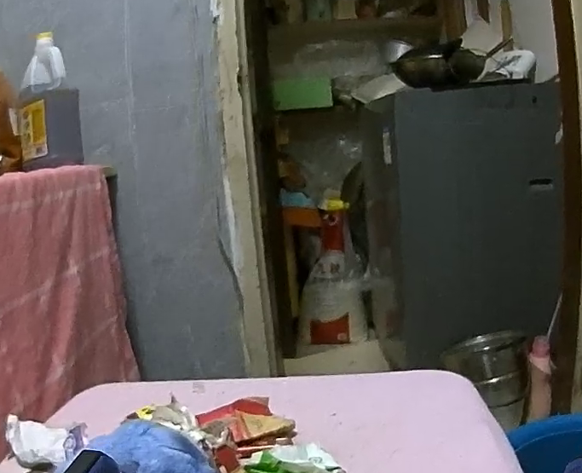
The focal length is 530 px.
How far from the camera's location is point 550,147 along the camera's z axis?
1.294 m

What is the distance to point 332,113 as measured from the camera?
2.105 metres

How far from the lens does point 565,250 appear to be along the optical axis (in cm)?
107.2

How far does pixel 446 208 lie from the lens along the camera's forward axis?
1.314m

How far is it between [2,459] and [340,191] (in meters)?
1.713

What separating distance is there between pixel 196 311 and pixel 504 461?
2.367 feet

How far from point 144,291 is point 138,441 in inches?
25.76

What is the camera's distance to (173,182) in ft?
3.107

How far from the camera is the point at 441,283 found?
4.409 feet

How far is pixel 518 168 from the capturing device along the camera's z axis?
1.302 m

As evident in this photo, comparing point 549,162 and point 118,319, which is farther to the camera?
point 549,162

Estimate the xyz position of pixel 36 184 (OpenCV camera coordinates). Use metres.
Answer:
(-0.334, -0.076, 0.629)

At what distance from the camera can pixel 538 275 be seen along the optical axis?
1.337 meters

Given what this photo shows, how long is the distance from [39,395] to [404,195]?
998mm

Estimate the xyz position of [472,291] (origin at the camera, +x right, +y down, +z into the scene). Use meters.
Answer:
(0.487, 0.141, 1.345)

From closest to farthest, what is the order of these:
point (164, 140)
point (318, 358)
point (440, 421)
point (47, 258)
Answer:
1. point (440, 421)
2. point (47, 258)
3. point (164, 140)
4. point (318, 358)

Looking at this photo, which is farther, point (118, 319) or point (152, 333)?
point (152, 333)

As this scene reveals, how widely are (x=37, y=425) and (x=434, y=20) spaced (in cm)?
218.0

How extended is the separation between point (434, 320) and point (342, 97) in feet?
3.465

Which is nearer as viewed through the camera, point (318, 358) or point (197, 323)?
point (197, 323)

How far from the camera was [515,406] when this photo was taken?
114.9 centimetres

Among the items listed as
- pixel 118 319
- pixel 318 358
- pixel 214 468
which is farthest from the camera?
pixel 318 358

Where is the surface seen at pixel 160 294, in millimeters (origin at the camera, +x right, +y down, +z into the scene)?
(-250, 107, 978)
